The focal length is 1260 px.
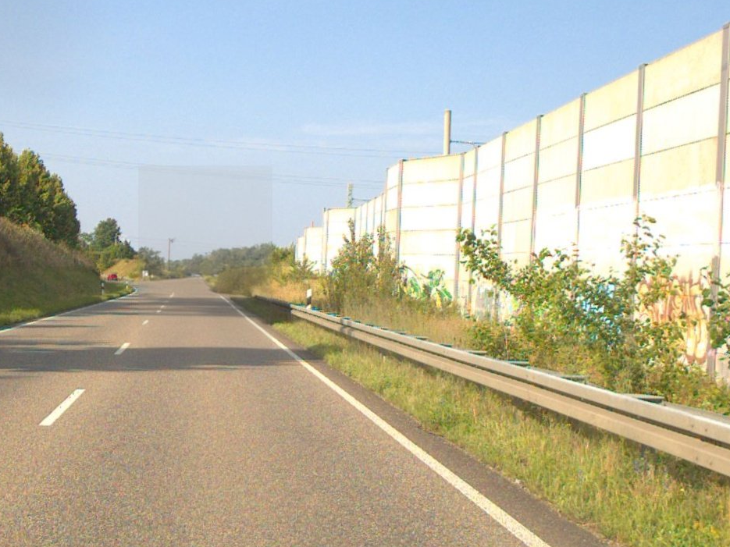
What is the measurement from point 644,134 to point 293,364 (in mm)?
11598

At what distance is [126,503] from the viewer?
27.8 ft

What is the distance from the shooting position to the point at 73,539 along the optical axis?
729cm

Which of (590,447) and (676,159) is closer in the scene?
(590,447)

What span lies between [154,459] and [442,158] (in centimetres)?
4476

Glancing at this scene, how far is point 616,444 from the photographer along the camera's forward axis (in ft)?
33.4

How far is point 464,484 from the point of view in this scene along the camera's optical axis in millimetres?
9608

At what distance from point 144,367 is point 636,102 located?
14672 mm

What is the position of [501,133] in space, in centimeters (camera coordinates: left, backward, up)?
(-475, -4511, 469)

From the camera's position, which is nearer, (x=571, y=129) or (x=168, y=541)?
(x=168, y=541)

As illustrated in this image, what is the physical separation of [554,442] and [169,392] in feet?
23.5

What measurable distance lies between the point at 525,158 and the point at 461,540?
34.8m

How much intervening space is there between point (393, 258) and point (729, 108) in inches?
929

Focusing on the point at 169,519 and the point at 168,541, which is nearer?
the point at 168,541

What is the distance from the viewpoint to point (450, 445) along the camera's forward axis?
11975mm

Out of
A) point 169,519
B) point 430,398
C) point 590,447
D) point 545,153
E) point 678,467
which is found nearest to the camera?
point 169,519

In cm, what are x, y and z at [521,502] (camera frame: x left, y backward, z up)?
(-108, -893, -152)

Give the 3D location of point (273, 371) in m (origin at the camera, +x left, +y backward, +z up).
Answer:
(1.54, -21.19, -1.56)

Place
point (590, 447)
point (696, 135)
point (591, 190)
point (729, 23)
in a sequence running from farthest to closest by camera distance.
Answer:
point (591, 190) → point (696, 135) → point (729, 23) → point (590, 447)

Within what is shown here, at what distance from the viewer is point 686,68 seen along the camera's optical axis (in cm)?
2743

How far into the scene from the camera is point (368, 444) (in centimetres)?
1196

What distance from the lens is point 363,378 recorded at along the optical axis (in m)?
19.3

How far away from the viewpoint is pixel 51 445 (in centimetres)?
1114
